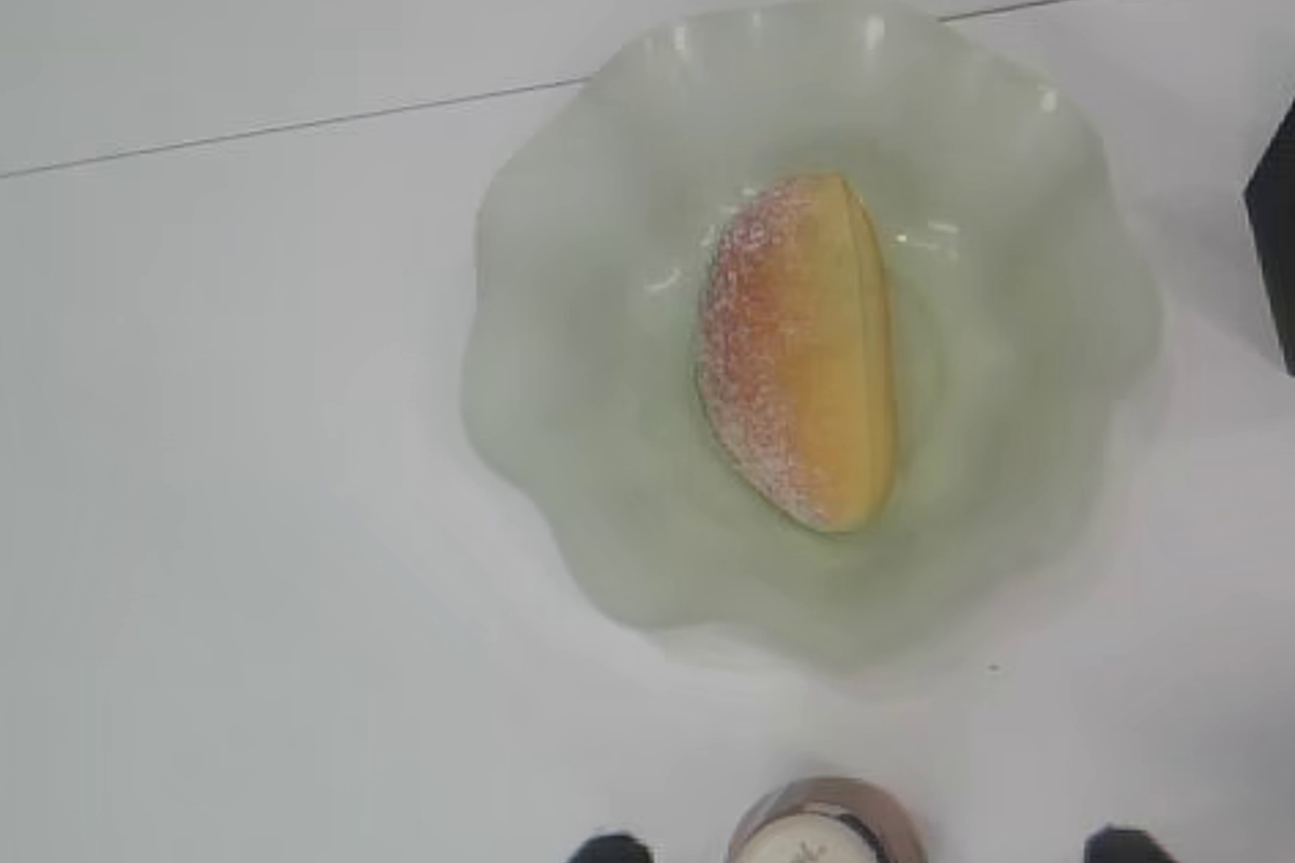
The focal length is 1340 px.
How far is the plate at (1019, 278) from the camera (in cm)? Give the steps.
True size ≈ 21.2 cm
Opposite edges: (479, 265), (1138, 380)
Apparent size = √((1138 - 479)² + (380 - 265)²) = 669 px
Distance = focal length · true size / apparent size = 1340 · 21.2 / 669 = 42.5 cm
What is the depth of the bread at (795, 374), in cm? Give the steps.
True size ≈ 10.9 cm
Opposite edges: (795, 179), (795, 519)
Apparent size = 519 - 179 = 340 px
Distance = focal length · true size / apparent size = 1340 · 10.9 / 340 = 43.0 cm
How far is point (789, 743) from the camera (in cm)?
45.2
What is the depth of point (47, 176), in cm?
50.6
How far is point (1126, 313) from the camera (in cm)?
42.4
